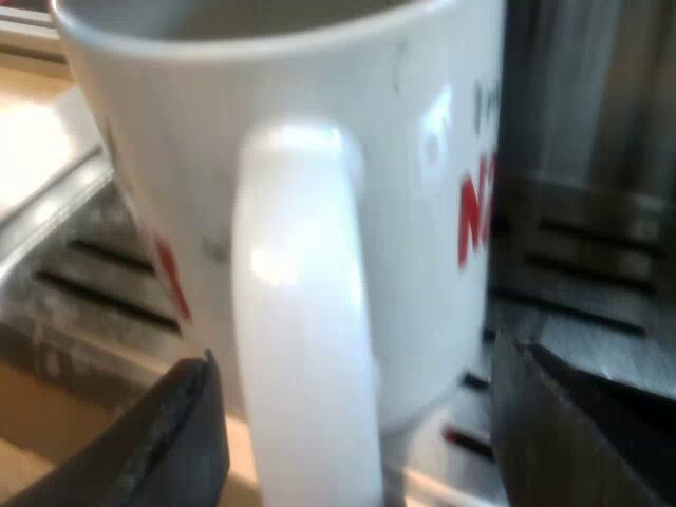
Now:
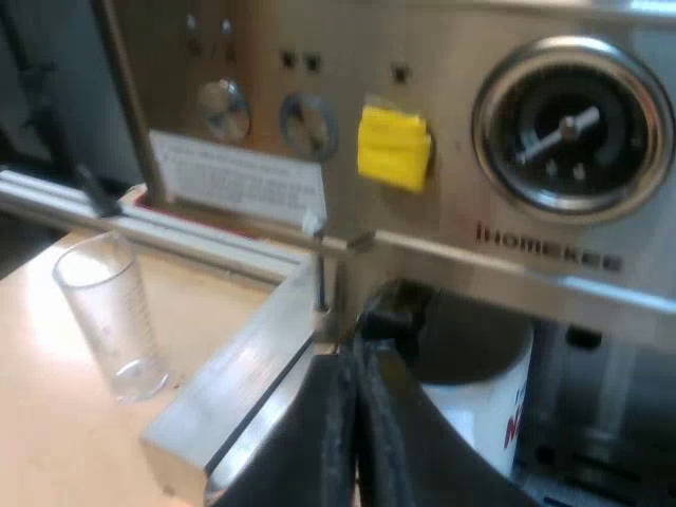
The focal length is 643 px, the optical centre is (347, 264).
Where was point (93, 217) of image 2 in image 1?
out of view
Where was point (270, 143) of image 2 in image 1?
out of view
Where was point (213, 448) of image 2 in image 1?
out of view
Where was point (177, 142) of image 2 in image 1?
out of view
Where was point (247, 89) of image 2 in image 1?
out of view
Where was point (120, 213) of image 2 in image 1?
out of view
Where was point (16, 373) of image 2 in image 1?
out of view
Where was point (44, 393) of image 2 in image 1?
out of view
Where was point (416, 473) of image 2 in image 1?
on the gripper
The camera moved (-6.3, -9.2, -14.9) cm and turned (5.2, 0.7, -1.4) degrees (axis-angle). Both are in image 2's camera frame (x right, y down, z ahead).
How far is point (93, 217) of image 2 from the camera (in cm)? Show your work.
Same point in image 1: out of view, so can't triangulate
Depth by eye ≈ 66.2 cm
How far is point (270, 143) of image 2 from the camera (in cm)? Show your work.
Same point in image 1: out of view, so can't triangulate
Depth by eye ≈ 22.2 cm
